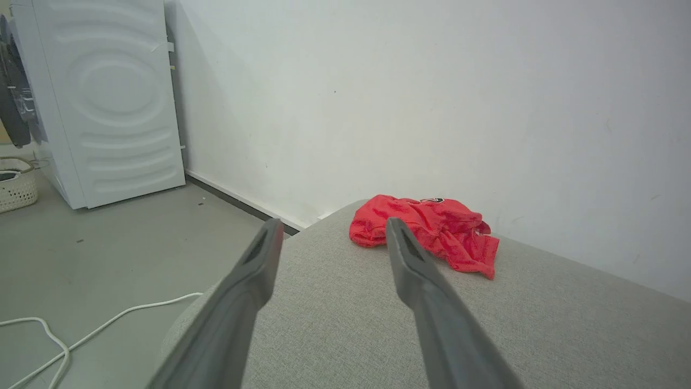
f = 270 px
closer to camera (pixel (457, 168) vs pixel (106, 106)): pixel (457, 168)
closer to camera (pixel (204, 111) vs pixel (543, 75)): pixel (543, 75)
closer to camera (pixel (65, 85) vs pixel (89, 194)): pixel (65, 85)
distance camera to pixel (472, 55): 22.0 inches
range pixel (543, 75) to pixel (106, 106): 55.2 inches
